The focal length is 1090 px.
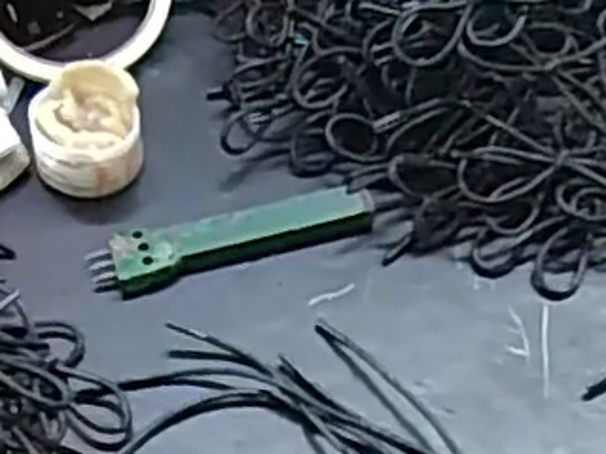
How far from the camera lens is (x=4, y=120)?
0.443 metres

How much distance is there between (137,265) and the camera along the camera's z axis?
1.313 feet

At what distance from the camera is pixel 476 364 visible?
1.273 feet

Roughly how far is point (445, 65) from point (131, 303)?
0.157 meters

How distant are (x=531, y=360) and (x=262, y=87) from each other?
0.550ft

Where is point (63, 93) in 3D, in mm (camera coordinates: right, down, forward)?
(-97, -54, 432)

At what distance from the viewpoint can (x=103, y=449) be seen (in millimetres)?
360

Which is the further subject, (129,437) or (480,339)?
(480,339)

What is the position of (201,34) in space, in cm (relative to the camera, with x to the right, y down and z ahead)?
(-4.6, -8.8, 49.4)

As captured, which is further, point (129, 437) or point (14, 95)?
point (14, 95)

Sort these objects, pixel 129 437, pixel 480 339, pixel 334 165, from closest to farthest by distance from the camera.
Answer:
pixel 129 437, pixel 480 339, pixel 334 165

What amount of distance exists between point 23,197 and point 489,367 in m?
0.193

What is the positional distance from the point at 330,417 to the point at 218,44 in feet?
0.646

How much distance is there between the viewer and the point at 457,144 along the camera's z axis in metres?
0.434

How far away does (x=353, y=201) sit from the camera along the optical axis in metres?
0.426

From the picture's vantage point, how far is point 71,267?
16.37 inches

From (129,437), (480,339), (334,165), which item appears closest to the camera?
(129,437)

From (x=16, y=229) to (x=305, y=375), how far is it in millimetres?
131

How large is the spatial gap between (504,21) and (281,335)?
0.151m

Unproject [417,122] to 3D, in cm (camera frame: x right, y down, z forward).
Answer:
(4.4, -4.1, 43.0)

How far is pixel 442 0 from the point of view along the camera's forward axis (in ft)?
1.406

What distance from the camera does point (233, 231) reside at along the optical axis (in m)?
0.417
